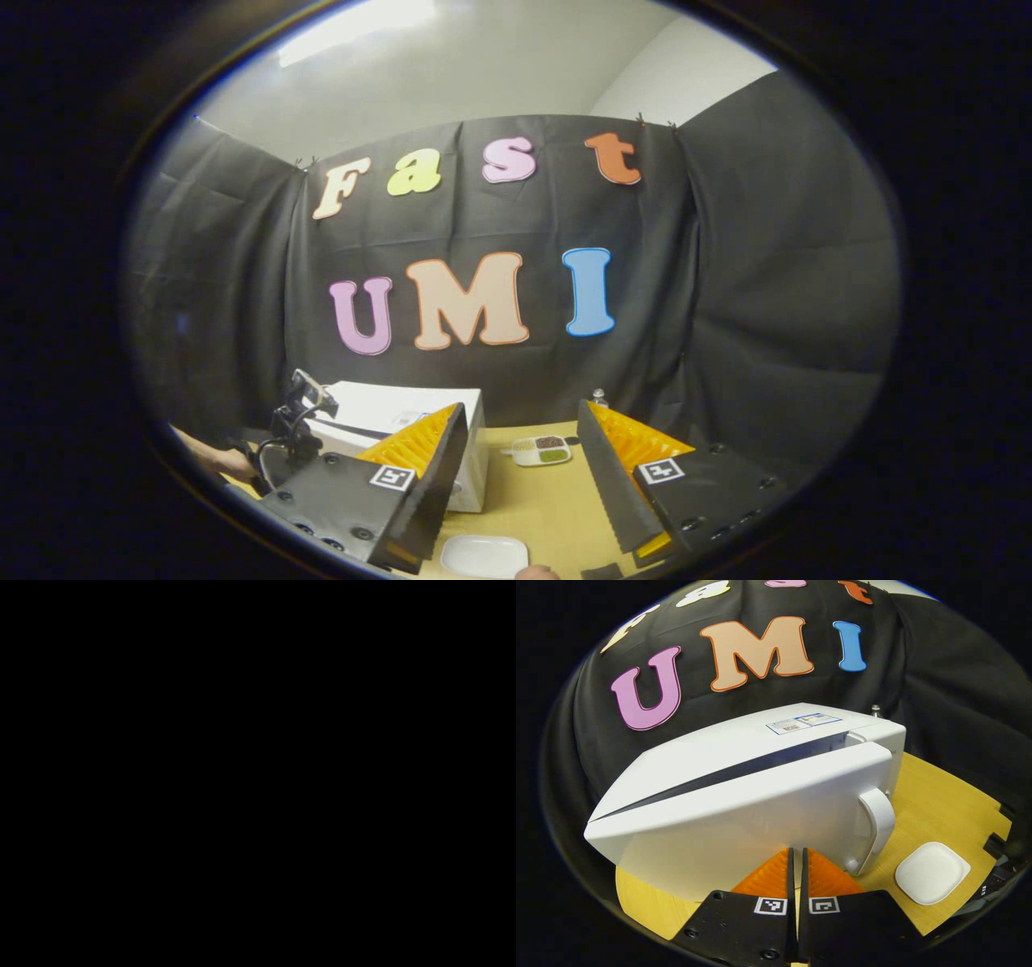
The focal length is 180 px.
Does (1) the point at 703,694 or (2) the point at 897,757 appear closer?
(2) the point at 897,757

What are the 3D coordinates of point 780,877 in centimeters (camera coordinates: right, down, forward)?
(0.2, 7.6, 9.4)

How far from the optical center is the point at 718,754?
0.578 feet

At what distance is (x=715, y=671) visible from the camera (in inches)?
17.92

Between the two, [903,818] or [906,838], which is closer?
[906,838]

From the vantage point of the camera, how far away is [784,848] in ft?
0.45

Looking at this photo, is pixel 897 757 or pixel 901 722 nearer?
pixel 897 757

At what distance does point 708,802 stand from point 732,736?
150mm

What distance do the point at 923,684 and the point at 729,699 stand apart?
915mm

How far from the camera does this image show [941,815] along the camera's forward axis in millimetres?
268

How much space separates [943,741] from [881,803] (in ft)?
2.88

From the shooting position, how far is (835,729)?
0.18 metres

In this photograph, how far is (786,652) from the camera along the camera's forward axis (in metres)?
0.47

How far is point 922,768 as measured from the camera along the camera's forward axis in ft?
1.44

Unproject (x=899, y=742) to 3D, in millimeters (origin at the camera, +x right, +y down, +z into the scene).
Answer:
(150, -43, 169)

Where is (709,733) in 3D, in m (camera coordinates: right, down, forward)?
(-0.113, -0.076, 0.278)

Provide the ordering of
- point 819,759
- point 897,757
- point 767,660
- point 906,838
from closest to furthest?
point 819,759 → point 897,757 → point 906,838 → point 767,660

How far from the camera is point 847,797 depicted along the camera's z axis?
128 mm

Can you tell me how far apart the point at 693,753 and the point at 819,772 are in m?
0.16

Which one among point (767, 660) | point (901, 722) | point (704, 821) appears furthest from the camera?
point (901, 722)

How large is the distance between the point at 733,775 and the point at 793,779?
6.3cm

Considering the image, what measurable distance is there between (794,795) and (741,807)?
3.6 cm

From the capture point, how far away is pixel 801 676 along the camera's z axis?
20.97 inches
